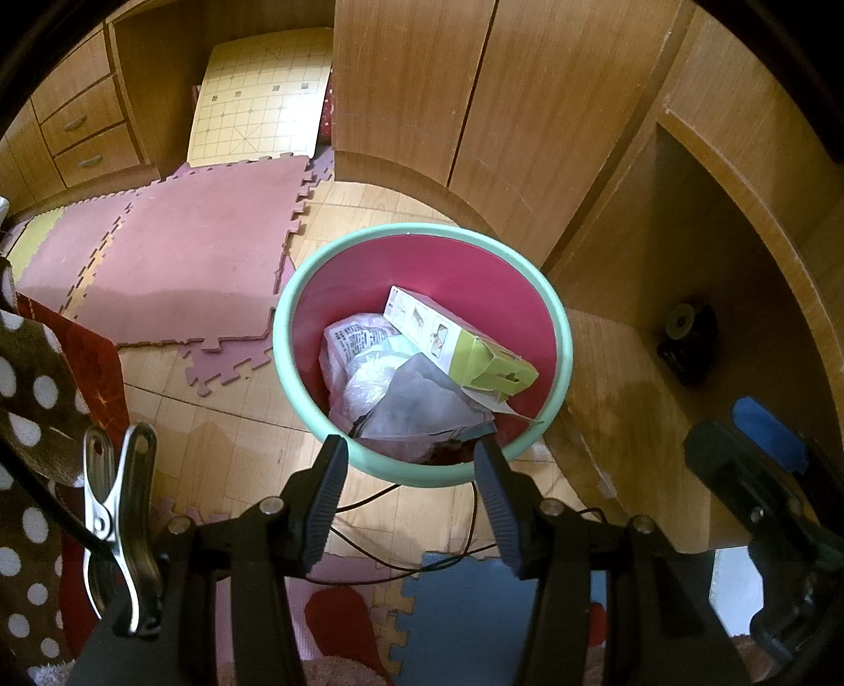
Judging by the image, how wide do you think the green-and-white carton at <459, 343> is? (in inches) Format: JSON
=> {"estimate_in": 1.6}
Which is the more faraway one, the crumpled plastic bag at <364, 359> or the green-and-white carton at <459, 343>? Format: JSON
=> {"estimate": "crumpled plastic bag"}
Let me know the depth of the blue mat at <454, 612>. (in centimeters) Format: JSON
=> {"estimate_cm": 34.7}
